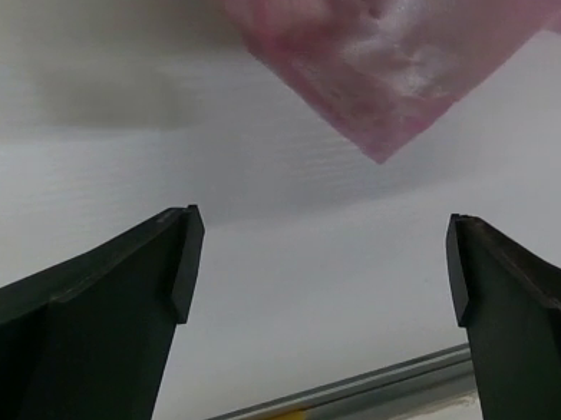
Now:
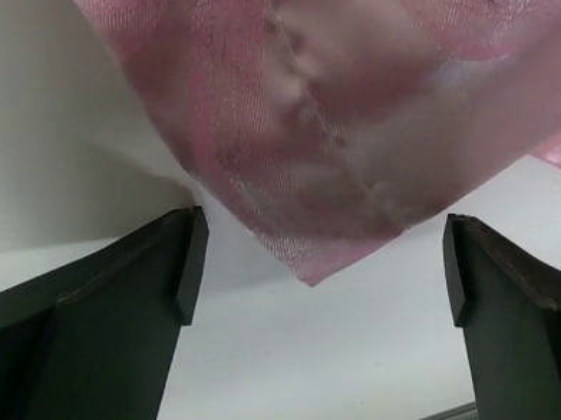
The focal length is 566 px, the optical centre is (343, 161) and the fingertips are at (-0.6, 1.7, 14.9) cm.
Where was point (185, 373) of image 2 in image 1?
[264, 294]
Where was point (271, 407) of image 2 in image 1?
[342, 325]
